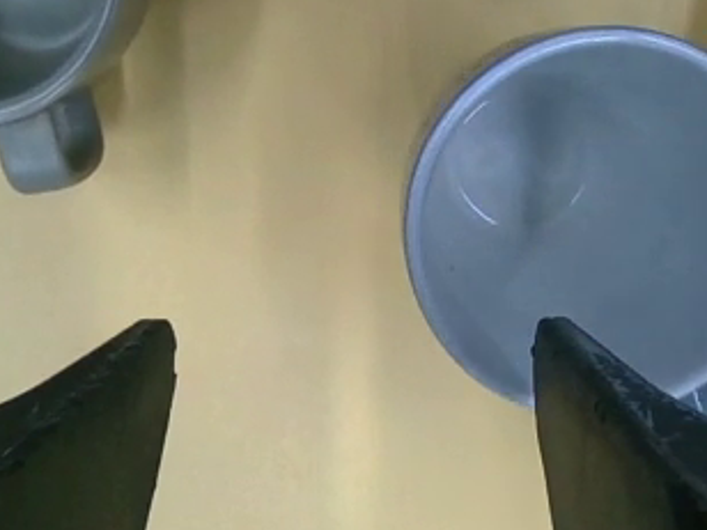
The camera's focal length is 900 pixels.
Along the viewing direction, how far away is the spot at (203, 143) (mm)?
235 mm
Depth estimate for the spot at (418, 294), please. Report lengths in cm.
15.4 cm
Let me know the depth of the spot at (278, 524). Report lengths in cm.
26.3 cm
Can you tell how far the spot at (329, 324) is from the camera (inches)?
9.8 in
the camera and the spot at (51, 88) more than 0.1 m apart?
yes
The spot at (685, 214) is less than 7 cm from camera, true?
no
